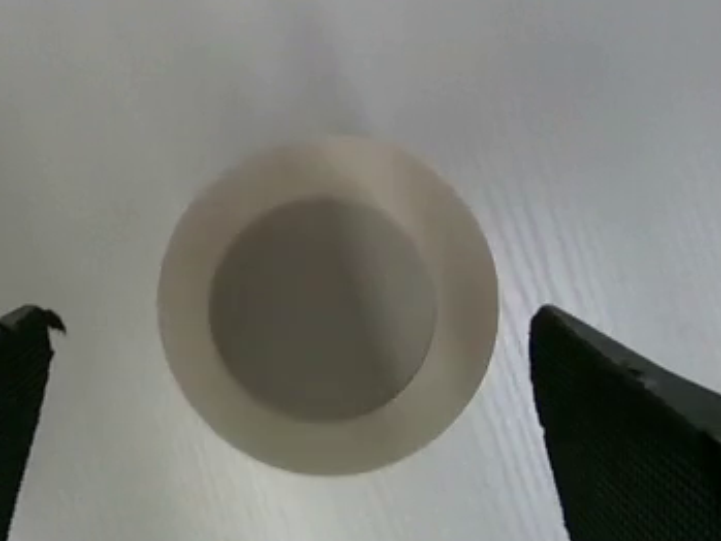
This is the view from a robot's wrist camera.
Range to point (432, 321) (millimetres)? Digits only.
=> 140
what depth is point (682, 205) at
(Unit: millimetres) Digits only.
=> 291
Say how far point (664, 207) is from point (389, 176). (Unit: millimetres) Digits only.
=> 172
